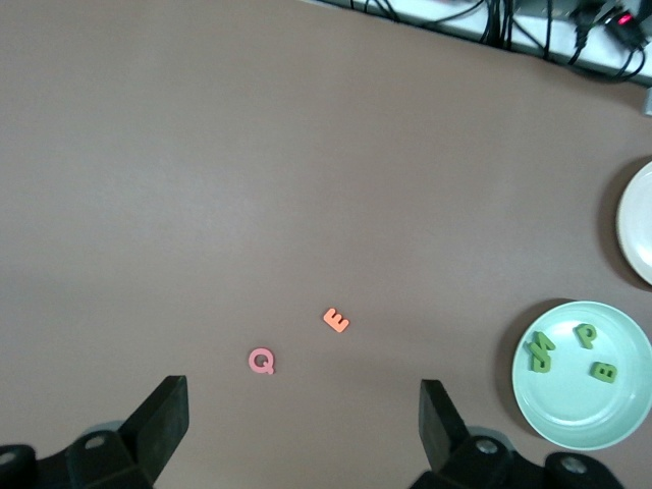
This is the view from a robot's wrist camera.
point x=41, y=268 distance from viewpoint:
20.3 inches
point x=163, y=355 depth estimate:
20.5 inches
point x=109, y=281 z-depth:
20.4 inches
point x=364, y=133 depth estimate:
21.1 inches
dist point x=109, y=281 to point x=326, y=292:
11.3 inches
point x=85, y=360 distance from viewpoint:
20.3 inches
